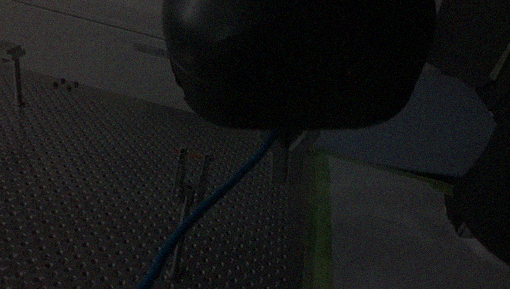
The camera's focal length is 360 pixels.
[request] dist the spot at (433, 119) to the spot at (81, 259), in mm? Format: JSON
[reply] {"value_mm": 924}
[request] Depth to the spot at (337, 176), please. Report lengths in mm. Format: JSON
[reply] {"value_mm": 738}
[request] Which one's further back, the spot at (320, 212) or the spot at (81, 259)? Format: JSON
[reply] {"value": "spot at (320, 212)"}
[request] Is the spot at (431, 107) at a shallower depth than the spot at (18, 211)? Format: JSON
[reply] {"value": false}
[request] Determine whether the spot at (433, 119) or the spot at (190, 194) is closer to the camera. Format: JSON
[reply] {"value": "spot at (190, 194)"}
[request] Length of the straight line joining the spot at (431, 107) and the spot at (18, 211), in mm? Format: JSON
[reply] {"value_mm": 1008}
